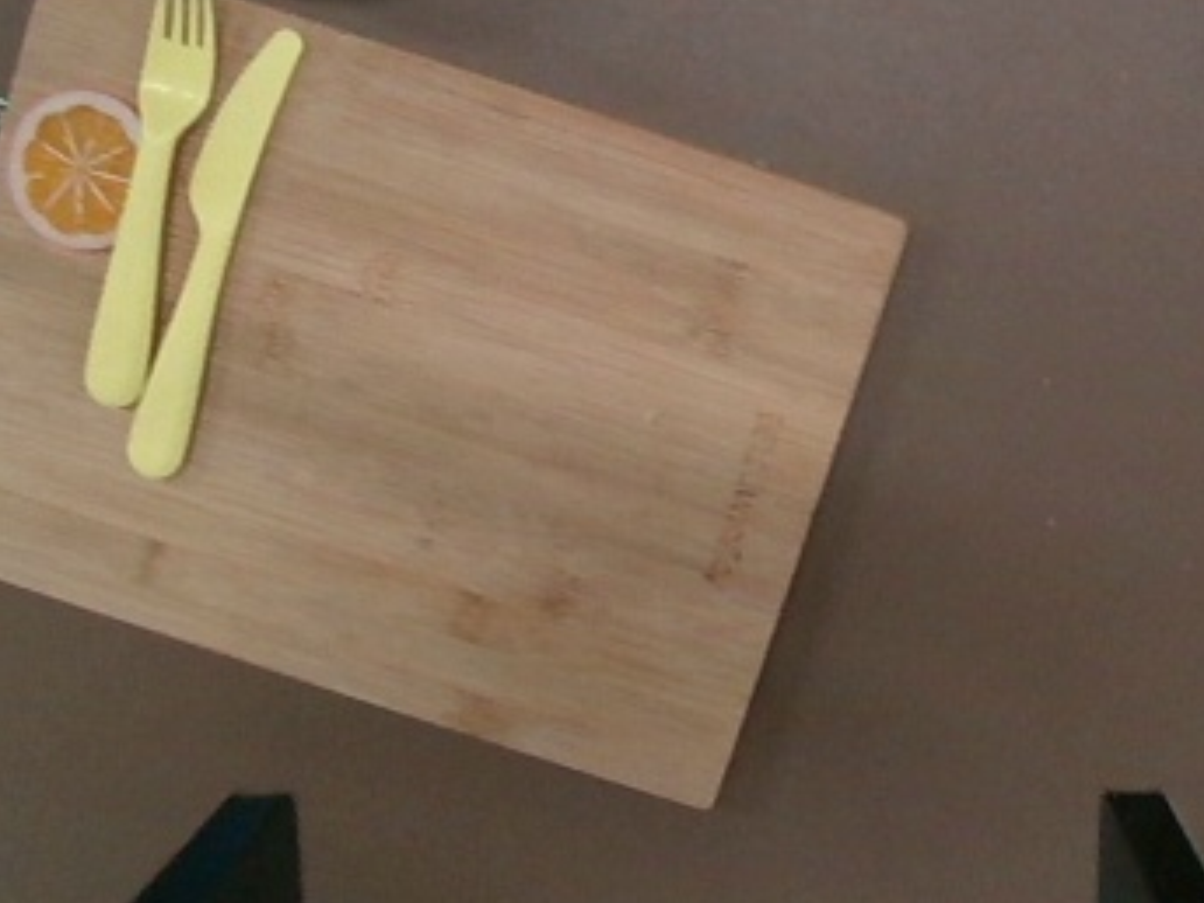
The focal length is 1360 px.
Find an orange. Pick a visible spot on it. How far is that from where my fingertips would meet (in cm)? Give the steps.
Where the fingertips would meet: at (702, 822), depth ~ 16.4 cm
Orange: at (71, 152), depth ~ 49.3 cm
Forward = object depth - fingertip depth = 49.3 - 16.4 = 32.9 cm
Right of the fingertips ~ -25.2 cm
Down from the fingertips ~ -12.0 cm
Total distance = sqrt(forward**2 + right**2 + down**2) = sqrt(32.9**2 + (-25.2)**2 + (-12.0)**2) = 43.1 cm
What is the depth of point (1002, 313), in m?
0.51
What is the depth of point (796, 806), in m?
0.53
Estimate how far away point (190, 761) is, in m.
0.53
